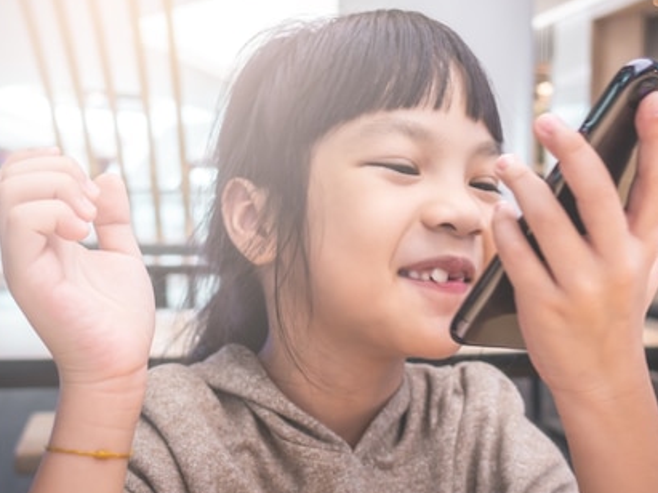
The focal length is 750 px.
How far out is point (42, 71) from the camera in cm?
258

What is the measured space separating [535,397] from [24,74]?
11.1 meters

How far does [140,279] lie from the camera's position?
1.86 ft

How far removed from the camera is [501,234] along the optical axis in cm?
44

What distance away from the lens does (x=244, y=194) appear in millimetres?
720

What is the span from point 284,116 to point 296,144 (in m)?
0.03

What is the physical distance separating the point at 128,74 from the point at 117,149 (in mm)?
10484

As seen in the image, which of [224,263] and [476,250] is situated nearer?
[476,250]

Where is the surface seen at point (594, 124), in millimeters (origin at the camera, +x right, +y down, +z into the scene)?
(148, -68, 410)

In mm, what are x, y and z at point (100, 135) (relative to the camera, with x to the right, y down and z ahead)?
(-3618, -1765, 12133)

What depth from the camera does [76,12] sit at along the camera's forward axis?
289 inches

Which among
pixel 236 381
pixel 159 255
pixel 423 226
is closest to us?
pixel 423 226

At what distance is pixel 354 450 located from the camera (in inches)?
28.0

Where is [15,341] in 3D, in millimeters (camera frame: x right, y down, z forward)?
(-548, 167, 1351)

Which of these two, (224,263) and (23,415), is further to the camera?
(23,415)

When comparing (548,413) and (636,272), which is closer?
(636,272)

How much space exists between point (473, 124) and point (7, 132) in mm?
19801

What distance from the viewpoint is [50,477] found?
1.66 ft

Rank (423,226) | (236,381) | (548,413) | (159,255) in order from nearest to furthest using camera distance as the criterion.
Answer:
(423,226) < (236,381) < (159,255) < (548,413)

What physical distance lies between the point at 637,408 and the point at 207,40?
35.3 ft

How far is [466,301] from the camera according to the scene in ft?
1.62

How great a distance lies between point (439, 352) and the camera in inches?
22.9

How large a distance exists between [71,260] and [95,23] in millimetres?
2232
